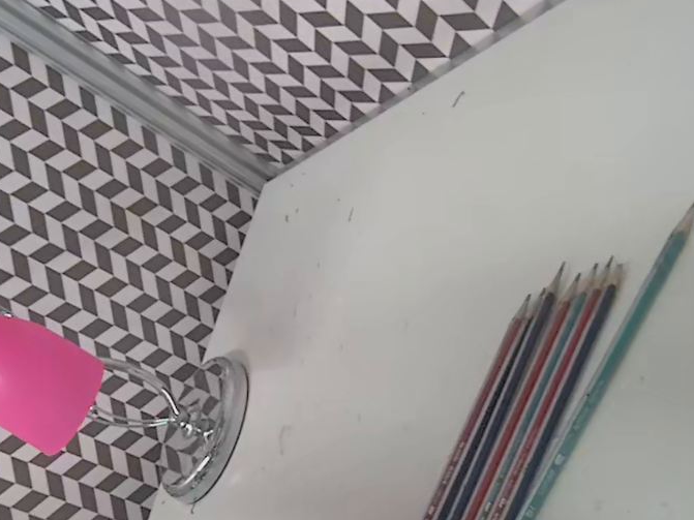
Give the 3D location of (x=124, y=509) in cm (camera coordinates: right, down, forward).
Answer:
(-25.0, 26.4, 72.1)

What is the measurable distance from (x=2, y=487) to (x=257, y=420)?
0.303m

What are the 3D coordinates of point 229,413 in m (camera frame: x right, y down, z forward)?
(-0.108, 0.134, 0.616)

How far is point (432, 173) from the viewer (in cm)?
54.9

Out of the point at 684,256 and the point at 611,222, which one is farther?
the point at 611,222

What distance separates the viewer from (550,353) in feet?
1.230

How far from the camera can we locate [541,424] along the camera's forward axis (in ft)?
1.157

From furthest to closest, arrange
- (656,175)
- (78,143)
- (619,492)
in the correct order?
(78,143) > (656,175) > (619,492)

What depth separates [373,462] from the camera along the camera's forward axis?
1.441 ft

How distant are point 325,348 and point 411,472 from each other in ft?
0.525

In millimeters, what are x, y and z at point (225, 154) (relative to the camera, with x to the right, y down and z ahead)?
(-143, -106, 826)

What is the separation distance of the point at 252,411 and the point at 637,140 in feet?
1.146

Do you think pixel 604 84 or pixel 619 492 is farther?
pixel 604 84

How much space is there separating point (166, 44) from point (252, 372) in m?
0.317

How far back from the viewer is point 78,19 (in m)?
0.724

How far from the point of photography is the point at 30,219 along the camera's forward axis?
2.339 feet

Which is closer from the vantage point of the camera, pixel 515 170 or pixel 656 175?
pixel 656 175

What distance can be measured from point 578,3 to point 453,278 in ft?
0.582

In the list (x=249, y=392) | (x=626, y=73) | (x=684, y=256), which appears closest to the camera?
(x=684, y=256)

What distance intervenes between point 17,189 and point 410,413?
49.8 centimetres

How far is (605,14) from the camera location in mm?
479

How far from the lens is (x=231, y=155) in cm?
82.6

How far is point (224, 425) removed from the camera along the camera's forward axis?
60.9 centimetres
